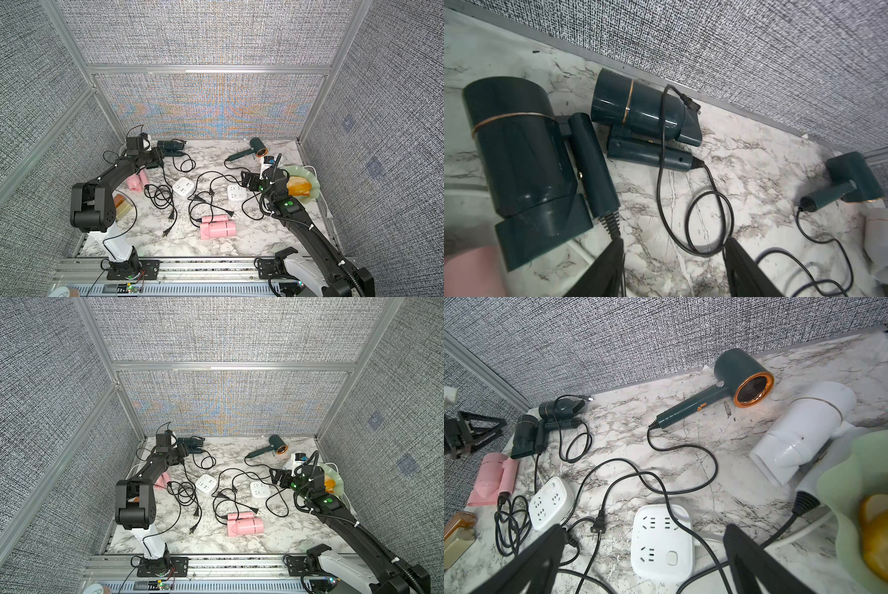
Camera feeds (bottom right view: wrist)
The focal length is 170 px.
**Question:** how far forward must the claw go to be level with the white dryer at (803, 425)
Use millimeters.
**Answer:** 163 millimeters

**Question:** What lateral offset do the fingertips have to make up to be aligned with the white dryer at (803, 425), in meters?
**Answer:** 0.228 meters right

